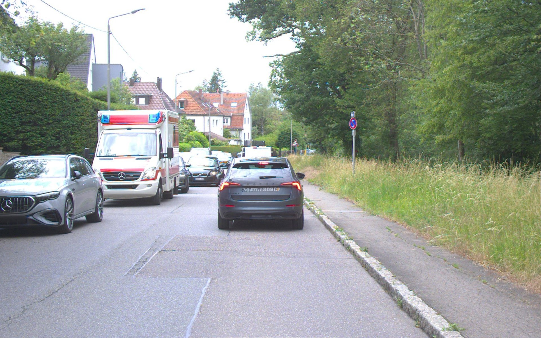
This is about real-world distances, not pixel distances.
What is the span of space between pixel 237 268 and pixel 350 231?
16.9 ft

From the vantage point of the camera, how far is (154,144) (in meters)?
28.9

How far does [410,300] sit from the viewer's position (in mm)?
9545

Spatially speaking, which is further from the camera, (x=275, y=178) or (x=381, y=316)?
(x=275, y=178)

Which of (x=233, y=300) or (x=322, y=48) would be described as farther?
(x=322, y=48)

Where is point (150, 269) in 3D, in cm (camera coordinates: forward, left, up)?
(1265, 155, -135)

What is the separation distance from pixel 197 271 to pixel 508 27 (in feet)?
52.5

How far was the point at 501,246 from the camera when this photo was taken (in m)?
12.3

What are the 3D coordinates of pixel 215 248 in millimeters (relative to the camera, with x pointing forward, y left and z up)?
(15581, 863, -1327)

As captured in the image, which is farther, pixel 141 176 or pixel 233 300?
pixel 141 176

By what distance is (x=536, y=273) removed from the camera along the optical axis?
10.6 metres

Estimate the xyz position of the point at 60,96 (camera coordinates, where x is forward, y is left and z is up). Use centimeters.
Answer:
(4065, 878, 290)

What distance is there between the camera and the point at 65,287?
1087 centimetres

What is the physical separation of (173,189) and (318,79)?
27965mm

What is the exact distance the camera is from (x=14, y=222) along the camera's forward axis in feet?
57.0

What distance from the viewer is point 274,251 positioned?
15238 mm

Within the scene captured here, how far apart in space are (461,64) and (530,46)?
7.68 ft

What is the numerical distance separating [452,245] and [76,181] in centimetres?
765

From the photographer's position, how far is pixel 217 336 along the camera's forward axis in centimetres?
807

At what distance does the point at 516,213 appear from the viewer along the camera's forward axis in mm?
13370

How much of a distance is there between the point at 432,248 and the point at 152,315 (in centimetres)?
692

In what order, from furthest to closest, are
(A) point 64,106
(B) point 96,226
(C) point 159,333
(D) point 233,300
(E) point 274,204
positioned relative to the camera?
(A) point 64,106, (B) point 96,226, (E) point 274,204, (D) point 233,300, (C) point 159,333

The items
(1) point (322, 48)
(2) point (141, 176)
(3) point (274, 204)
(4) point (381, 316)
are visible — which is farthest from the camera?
(1) point (322, 48)
